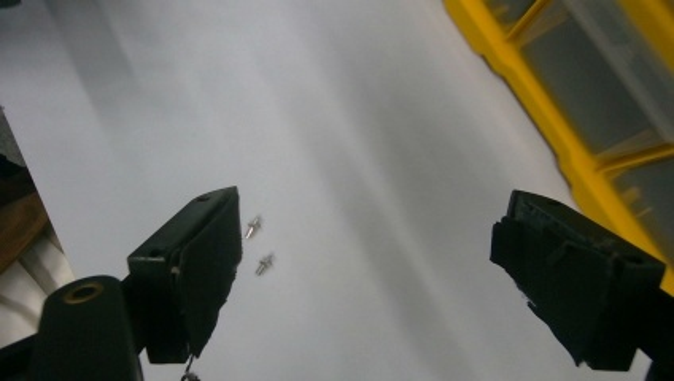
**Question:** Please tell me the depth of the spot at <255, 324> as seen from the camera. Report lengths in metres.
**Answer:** The camera is 0.254 m from the spot at <255, 324>.

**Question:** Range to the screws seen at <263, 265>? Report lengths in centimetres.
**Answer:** Estimated at 26.1 cm.

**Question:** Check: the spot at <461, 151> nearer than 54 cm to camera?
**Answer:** yes

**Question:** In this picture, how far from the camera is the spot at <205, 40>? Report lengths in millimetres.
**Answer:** 290 mm or so.

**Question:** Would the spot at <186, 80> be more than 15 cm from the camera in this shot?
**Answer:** yes

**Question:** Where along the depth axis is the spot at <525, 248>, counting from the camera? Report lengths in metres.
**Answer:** That's 0.088 m.

